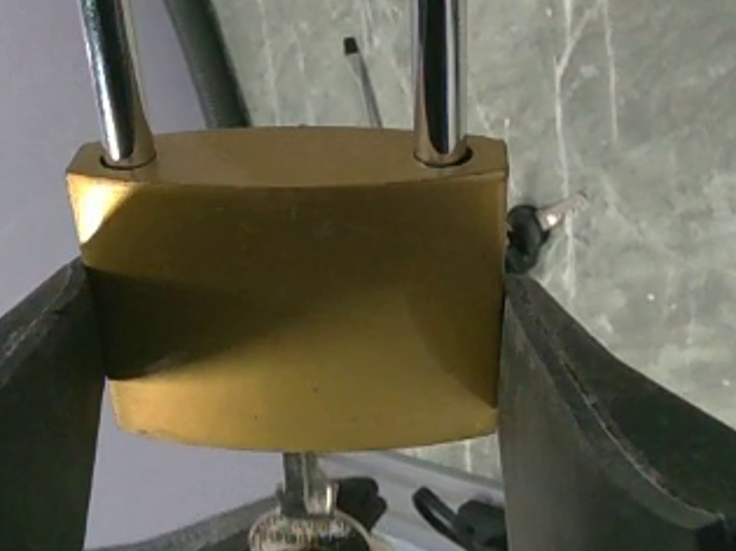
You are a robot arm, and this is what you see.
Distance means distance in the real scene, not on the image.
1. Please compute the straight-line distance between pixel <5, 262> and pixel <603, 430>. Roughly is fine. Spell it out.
Sixty-three centimetres
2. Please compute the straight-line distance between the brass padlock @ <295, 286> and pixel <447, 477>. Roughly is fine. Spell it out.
Fifty-one centimetres
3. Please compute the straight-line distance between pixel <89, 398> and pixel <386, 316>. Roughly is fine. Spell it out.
Four centimetres
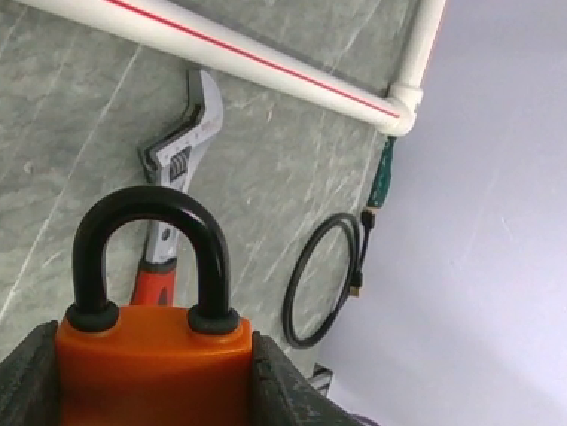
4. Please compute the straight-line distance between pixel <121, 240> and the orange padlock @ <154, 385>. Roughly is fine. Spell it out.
Twenty-eight centimetres
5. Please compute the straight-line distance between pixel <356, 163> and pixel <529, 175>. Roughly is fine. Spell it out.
Nineteen centimetres
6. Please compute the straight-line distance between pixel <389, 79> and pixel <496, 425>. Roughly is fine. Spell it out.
Thirty-nine centimetres
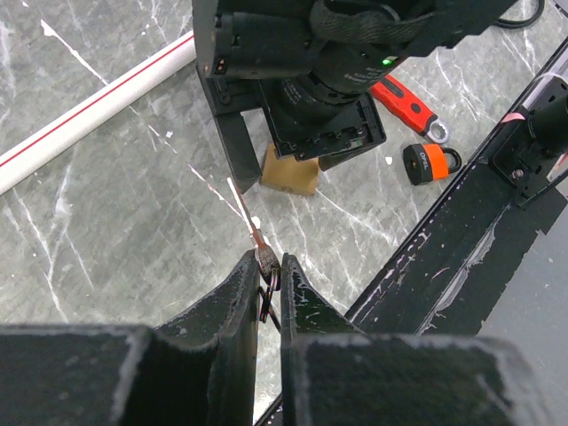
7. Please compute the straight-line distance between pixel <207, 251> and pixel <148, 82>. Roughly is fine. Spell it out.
Eighteen centimetres
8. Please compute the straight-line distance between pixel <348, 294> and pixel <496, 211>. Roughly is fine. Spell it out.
Twenty-two centimetres
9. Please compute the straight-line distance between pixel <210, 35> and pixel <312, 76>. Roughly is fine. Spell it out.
Eight centimetres
